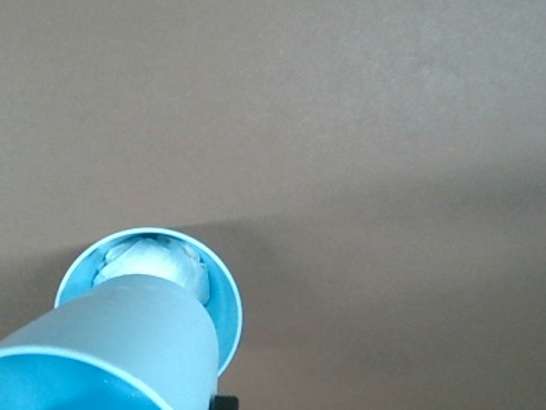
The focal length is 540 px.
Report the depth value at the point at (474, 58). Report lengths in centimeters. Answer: 31.8 centimeters
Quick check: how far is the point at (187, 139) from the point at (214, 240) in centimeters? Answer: 5.7 centimeters
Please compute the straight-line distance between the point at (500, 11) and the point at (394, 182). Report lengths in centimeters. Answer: 11.3 centimeters
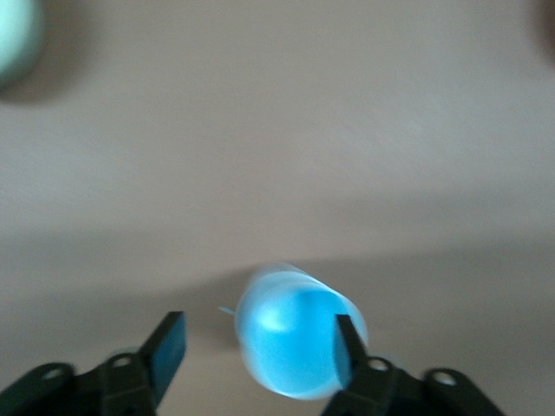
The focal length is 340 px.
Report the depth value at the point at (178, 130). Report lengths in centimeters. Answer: 31.1 centimeters
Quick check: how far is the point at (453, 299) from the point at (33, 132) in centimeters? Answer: 44.1 centimeters
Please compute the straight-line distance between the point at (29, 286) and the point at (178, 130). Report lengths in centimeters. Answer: 20.0 centimeters
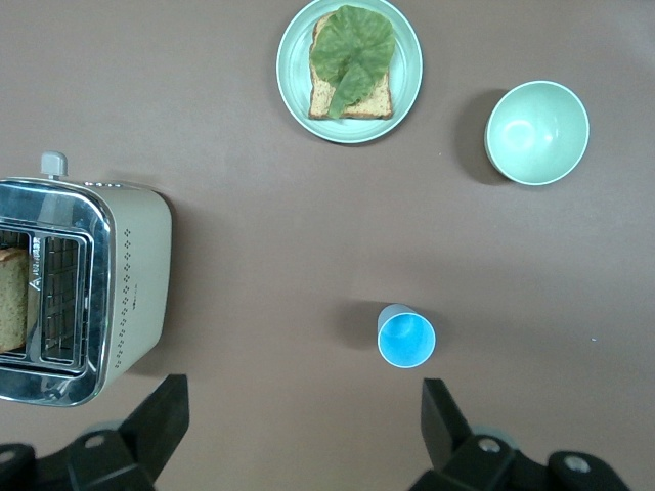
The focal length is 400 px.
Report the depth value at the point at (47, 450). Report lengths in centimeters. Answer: 64.1 centimeters
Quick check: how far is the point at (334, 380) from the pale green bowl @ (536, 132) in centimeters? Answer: 47.5 centimeters
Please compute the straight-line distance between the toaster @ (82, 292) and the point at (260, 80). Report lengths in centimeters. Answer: 36.2 centimeters
